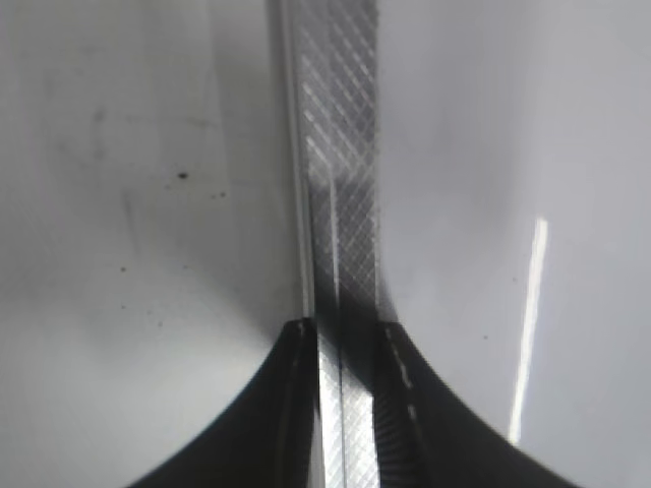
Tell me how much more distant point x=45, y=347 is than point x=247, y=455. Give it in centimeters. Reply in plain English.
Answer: Point x=45, y=347 is 5 cm farther back.
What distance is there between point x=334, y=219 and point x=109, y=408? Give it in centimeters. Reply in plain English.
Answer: approx 7 cm
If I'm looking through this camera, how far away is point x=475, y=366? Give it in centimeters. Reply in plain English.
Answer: The depth is 14 cm.
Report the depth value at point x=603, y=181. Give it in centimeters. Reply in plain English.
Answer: That's 13 cm.
